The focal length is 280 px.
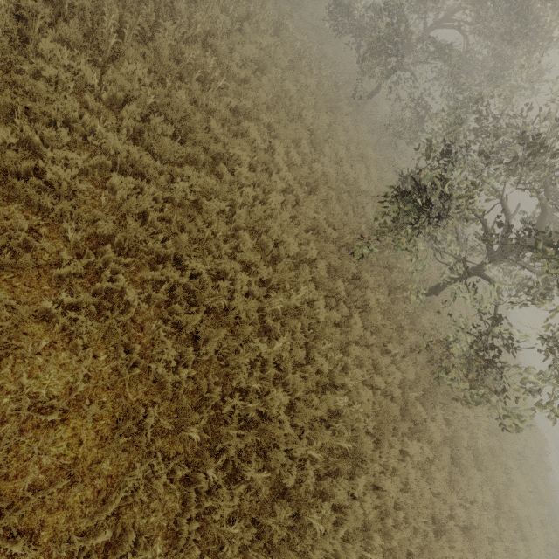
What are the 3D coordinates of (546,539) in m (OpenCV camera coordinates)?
(10.49, 10.21, 10.98)

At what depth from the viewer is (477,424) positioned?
1066cm

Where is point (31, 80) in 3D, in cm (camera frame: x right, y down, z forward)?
(-405, -324, 456)

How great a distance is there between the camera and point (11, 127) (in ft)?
15.3

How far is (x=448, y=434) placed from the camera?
9148 millimetres

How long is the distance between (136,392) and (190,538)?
2187 mm

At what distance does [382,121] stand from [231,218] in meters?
17.2

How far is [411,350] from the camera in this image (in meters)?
10.6

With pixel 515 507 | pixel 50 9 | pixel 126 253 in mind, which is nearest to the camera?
pixel 126 253

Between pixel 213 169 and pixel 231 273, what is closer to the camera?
pixel 231 273

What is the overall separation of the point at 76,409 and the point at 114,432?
0.62 m

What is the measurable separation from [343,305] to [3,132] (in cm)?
792

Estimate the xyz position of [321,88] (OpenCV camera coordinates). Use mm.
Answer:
(2129, -9591, 14047)

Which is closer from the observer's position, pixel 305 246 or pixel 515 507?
pixel 305 246

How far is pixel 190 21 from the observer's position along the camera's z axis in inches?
346

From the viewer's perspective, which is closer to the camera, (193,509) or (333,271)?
(193,509)

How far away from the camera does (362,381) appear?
316 inches

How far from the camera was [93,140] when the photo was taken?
5332mm

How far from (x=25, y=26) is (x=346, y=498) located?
423 inches

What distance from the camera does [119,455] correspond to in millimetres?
3951

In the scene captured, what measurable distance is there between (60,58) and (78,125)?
1506 millimetres

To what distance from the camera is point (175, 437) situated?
4.48 m

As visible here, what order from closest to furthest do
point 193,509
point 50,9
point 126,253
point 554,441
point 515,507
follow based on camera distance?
1. point 193,509
2. point 126,253
3. point 50,9
4. point 515,507
5. point 554,441
